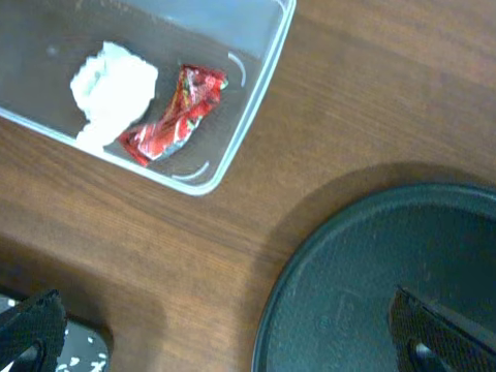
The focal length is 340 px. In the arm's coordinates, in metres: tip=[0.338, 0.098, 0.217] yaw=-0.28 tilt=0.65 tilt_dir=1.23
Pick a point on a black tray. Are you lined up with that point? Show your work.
Black tray: pixel (89, 354)
Going straight down, the gripper lands at: (216, 269)
Error right in the picture ≈ -0.109 m
Error up in the picture ≈ -0.073 m
Picture right, in the arm's axes = (cos(yaw), sin(yaw)) = (cos(-0.28), sin(-0.28)) = (0.961, -0.276)
Picture up, in the arm's axes = (-sin(yaw), cos(yaw)) = (0.276, 0.961)
Move = error right × picture right + error up × picture up = -0.109 × (0.961, -0.276) + (-0.073) × (0.276, 0.961) = (-0.125, -0.040) m
Target = tip + move = (0.338, 0.098) + (-0.125, -0.040) = (0.213, 0.058) m
Distance to move = √((-0.125)² + (-0.040)²) = 0.131 m
Lined up (within 0.02 m)? 0.131 ≥ 0.02, so no
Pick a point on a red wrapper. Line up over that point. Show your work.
Red wrapper: pixel (174, 130)
Going straight down, the gripper lands at: (216, 269)
Error right in the picture ≈ -0.041 m
Error up in the picture ≈ 0.119 m
Picture right, in the arm's axes = (cos(yaw), sin(yaw)) = (cos(-0.28), sin(-0.28)) = (0.961, -0.276)
Picture up, in the arm's axes = (-sin(yaw), cos(yaw)) = (0.276, 0.961)
Move = error right × picture right + error up × picture up = -0.041 × (0.961, -0.276) + 0.119 × (0.276, 0.961) = (-0.007, 0.126) m
Target = tip + move = (0.338, 0.098) + (-0.007, 0.126) = (0.331, 0.224) m
Distance to move = √((-0.007)² + 0.126²) = 0.126 m
Lined up before moving (within 0.02 m)? 0.126 ≥ 0.02, so no
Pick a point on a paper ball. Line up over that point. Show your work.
Paper ball: pixel (113, 88)
Going straight down, the gripper lands at: (216, 269)
Error right in the picture ≈ -0.099 m
Error up in the picture ≈ 0.162 m
Picture right, in the arm's axes = (cos(yaw), sin(yaw)) = (cos(-0.28), sin(-0.28)) = (0.961, -0.276)
Picture up, in the arm's axes = (-sin(yaw), cos(yaw)) = (0.276, 0.961)
Move = error right × picture right + error up × picture up = -0.099 × (0.961, -0.276) + 0.162 × (0.276, 0.961) = (-0.050, 0.183) m
Target = tip + move = (0.338, 0.098) + (-0.050, 0.183) = (0.288, 0.281) m
Distance to move = √((-0.050)² + 0.183²) = 0.190 m
Lined up before moving (within 0.02 m)? 0.190 ≥ 0.02, so no
